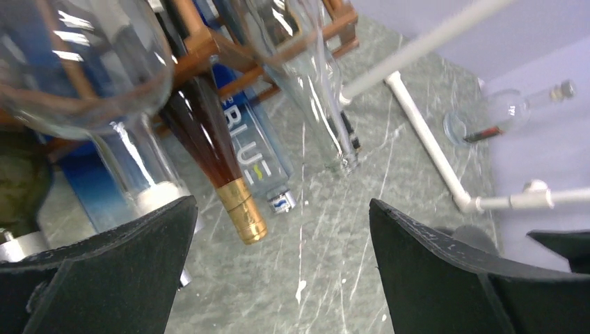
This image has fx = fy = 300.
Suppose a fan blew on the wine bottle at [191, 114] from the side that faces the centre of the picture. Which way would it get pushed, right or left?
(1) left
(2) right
1
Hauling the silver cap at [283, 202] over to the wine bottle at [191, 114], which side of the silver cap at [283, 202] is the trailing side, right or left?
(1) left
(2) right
2
